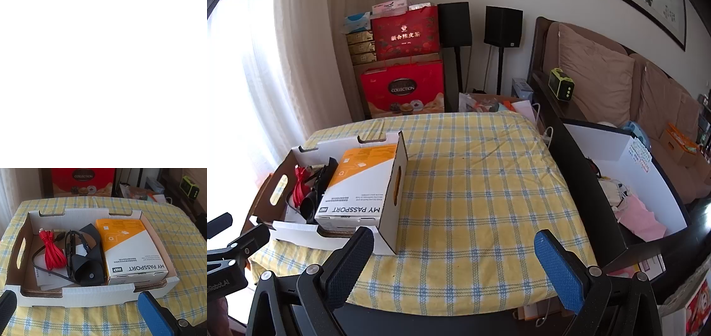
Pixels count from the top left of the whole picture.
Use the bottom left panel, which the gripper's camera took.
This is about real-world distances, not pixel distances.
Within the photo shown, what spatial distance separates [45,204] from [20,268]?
262 mm

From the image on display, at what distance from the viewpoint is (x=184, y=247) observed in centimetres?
35.8

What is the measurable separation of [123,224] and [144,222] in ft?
0.171

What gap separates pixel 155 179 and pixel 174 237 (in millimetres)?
994

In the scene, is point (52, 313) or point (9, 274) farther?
point (52, 313)

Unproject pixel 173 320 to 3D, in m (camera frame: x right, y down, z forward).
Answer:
(0.044, 0.040, 0.072)

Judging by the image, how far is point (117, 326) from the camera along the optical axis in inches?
7.84

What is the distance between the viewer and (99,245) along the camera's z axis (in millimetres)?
257

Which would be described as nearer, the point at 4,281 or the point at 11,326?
the point at 11,326

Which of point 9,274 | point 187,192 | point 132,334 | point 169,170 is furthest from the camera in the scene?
point 169,170

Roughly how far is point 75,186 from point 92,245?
21.49 inches

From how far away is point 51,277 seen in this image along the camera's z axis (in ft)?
0.761

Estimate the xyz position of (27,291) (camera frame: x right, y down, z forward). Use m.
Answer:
(-0.097, 0.054, 0.166)

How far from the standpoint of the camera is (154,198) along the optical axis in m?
0.890

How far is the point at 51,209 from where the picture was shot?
0.383m

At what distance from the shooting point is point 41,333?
17.2 cm

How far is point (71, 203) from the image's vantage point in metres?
0.411
